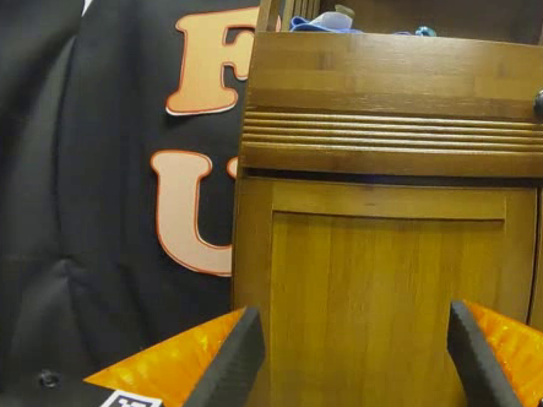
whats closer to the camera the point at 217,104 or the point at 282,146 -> the point at 282,146
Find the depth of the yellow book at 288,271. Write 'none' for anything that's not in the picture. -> none
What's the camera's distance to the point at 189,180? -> approx. 932 millimeters
